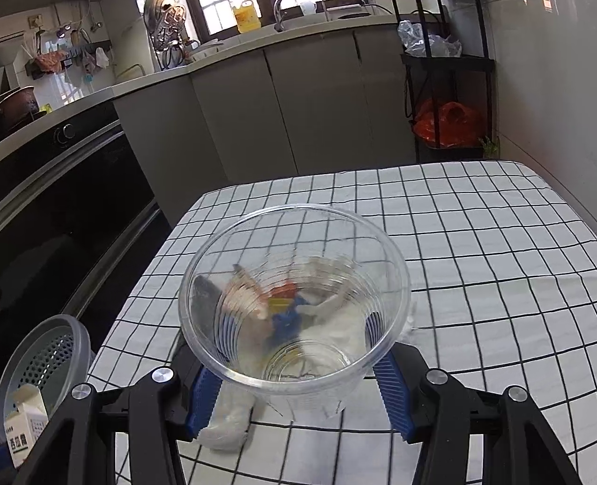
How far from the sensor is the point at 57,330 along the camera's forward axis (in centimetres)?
36.1

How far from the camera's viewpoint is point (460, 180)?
414 mm

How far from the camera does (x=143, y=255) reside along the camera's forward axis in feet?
2.642

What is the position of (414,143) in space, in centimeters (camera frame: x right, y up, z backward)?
(48.6, 42.0, -109.9)

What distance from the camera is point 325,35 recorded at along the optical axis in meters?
0.895

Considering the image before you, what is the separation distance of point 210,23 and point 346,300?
6.966 feet

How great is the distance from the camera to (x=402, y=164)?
116.5 cm

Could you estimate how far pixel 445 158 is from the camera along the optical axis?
76.8 centimetres

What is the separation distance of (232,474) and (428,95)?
122.6 centimetres

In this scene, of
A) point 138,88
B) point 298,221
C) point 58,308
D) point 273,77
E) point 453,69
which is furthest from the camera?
point 273,77

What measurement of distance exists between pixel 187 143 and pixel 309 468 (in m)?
1.160

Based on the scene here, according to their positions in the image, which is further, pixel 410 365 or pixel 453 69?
pixel 453 69

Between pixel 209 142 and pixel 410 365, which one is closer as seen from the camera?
pixel 410 365

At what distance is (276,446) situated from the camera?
182 millimetres

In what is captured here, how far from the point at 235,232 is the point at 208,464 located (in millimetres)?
203

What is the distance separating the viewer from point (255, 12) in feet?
4.338

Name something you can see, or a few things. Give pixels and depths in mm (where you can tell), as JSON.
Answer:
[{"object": "grey basket", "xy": [43, 368]}, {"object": "clear plastic cup", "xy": [296, 304]}, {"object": "black rack", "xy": [448, 61], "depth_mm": 586}]

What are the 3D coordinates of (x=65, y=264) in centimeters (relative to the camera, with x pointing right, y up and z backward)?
(-56.0, -4.6, -52.4)
